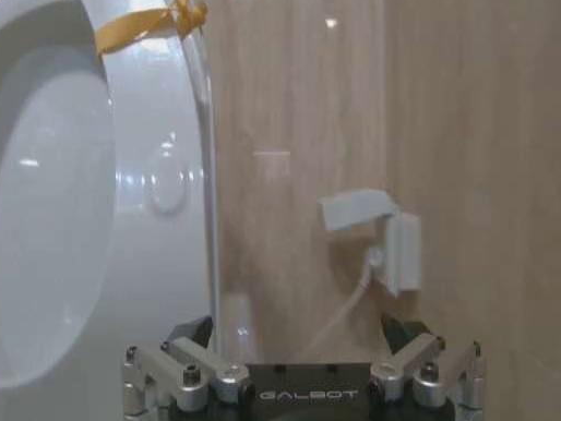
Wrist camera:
From where this photo was taken, how far away is the surface at <302, 291>, in cm?
about 69.2 centimeters
Looking at this photo, is the surface at <400, 32> or the surface at <298, 19> farther from where the picture was taken?
the surface at <298, 19>
the camera and the surface at <494, 400> less than 43 centimeters apart?
yes
What depth does the camera see the surface at <458, 179> at, in cm?
about 39.0 centimeters
The surface at <343, 310> — depth, in cm?
about 69.1 centimeters
How far off is the surface at <400, 32> from the surface at <458, 179>, in cm?
about 24.9 centimeters
